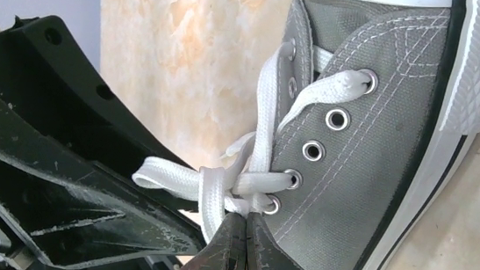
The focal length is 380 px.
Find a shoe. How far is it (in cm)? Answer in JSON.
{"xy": [377, 82], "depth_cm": 13.0}
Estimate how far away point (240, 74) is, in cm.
27.7
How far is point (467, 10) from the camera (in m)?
0.116
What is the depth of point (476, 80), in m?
0.124
